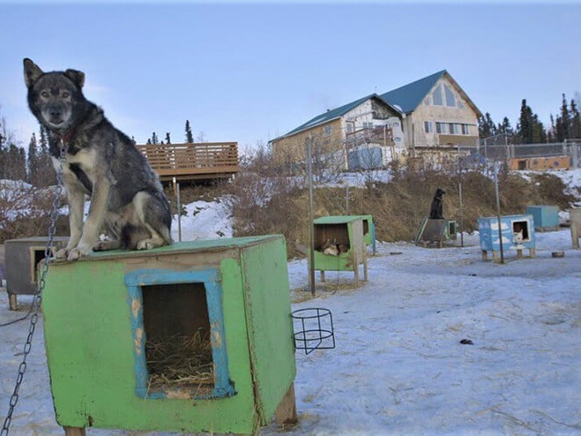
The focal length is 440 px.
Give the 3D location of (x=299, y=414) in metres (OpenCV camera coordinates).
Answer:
(0.06, 1.52, 3.44)

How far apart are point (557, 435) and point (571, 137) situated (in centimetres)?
6981

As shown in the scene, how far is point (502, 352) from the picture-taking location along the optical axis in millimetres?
4818

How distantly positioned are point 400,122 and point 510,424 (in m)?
34.7

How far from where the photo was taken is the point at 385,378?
4.16 m

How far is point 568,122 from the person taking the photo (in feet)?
217

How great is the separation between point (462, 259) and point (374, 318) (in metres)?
7.65

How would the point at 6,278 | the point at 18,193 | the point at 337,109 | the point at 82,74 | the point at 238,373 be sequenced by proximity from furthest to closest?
the point at 337,109 > the point at 18,193 > the point at 6,278 > the point at 82,74 > the point at 238,373

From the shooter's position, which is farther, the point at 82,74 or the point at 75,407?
the point at 82,74

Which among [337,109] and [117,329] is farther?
[337,109]

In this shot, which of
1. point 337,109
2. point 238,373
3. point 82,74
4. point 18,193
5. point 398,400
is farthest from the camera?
point 337,109

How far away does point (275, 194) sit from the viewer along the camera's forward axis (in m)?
19.9

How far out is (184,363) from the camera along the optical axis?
2692 millimetres

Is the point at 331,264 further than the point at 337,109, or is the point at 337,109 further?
the point at 337,109

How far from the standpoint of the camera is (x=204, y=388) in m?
2.32

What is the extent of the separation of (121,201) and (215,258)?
1.16m

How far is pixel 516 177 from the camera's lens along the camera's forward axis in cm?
2805

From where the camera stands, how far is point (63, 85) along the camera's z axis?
2791 mm

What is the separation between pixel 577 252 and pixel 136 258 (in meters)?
14.1

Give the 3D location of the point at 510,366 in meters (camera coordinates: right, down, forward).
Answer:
(2.06, 1.40, 4.34)

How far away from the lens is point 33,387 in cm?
419

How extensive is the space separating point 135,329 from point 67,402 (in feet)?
2.04

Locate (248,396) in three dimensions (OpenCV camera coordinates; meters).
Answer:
(-0.22, 0.93, 2.29)
